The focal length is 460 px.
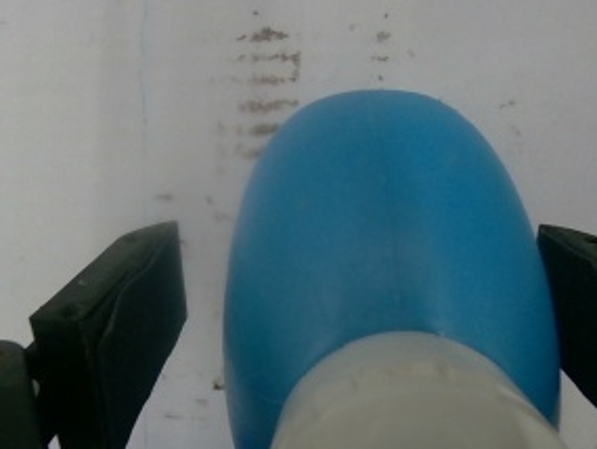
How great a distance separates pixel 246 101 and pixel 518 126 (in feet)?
0.434

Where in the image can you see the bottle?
[384,269]

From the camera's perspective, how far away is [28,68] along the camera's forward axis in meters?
0.229

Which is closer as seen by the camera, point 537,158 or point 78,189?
point 537,158

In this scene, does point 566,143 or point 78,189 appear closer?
point 566,143

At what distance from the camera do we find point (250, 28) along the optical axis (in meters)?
0.218

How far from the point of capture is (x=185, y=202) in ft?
0.762

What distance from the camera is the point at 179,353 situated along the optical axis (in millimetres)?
243

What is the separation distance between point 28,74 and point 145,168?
0.248ft

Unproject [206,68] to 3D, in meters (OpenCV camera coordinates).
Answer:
(-0.045, -0.076, 0.222)

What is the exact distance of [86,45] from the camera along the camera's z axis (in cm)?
22.5

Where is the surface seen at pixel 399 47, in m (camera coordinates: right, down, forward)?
(0.048, -0.084, 0.214)

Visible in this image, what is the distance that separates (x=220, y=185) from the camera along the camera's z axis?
9.04 inches

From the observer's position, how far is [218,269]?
0.236 metres

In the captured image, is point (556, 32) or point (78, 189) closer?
point (556, 32)

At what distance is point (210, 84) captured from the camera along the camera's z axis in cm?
22.3

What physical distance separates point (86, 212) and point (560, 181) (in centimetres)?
23.8

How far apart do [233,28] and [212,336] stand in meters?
0.156
